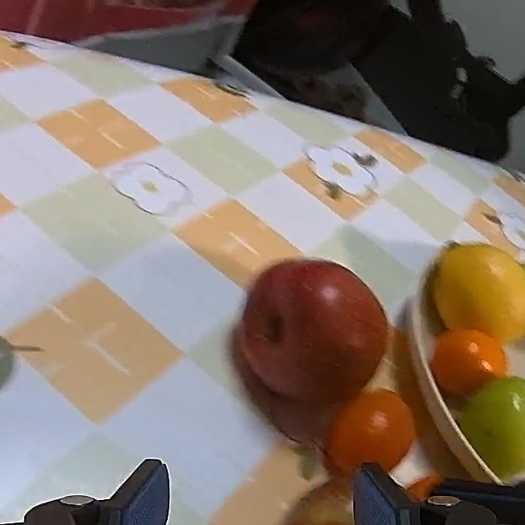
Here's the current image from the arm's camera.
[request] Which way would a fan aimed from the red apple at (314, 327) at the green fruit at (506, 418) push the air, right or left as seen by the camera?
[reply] right
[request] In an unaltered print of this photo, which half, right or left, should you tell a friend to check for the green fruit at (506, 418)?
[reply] right
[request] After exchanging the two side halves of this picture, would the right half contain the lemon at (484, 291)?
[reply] no
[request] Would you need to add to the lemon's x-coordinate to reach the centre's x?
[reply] no
